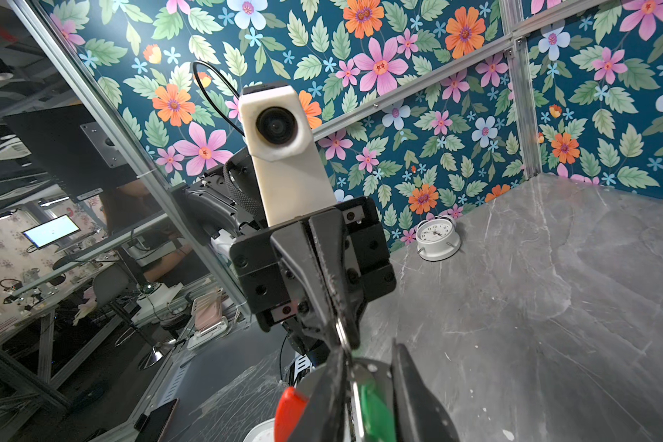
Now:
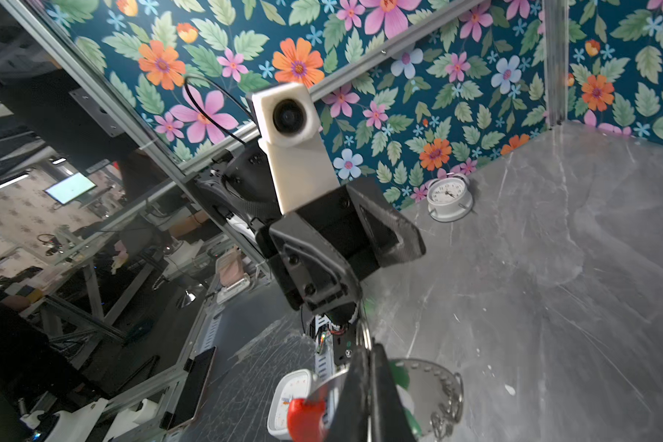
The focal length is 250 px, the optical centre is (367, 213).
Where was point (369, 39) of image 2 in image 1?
[363, 95]
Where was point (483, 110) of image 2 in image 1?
[466, 160]
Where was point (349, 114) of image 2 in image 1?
[343, 158]
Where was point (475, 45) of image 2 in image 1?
[456, 105]
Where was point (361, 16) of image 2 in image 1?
[357, 76]
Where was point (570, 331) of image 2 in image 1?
[566, 365]
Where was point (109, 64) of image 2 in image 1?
[124, 101]
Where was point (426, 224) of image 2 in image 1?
[415, 264]
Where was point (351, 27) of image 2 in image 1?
[347, 85]
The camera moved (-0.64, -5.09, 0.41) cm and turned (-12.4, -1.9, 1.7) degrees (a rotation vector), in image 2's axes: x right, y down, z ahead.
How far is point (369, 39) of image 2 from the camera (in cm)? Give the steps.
Match in image 1: (363, 95)
Lens distortion: small, but non-square pixels can throw off triangulation
Depth by eye ≈ 60.0 cm
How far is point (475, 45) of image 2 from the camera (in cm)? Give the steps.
Match in image 1: (456, 105)
Lens distortion: small, but non-square pixels can throw off triangulation
Depth by eye ≈ 65.2 cm
